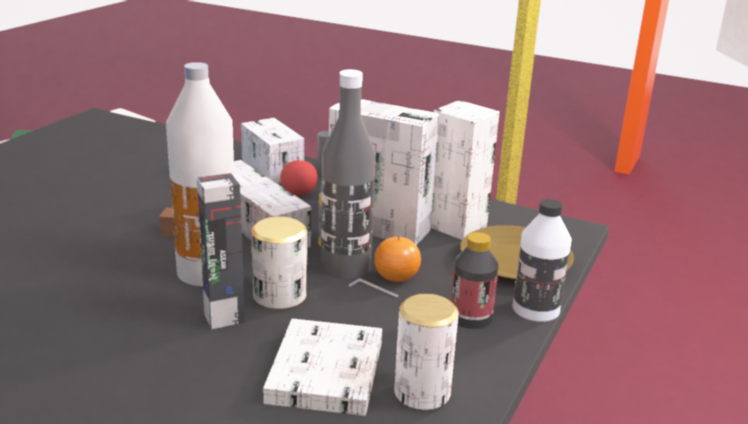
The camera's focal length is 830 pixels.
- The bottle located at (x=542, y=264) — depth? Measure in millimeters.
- 1104 mm.
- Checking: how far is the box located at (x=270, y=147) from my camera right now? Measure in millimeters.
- 1480 mm.
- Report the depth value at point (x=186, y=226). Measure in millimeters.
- 1153 mm.
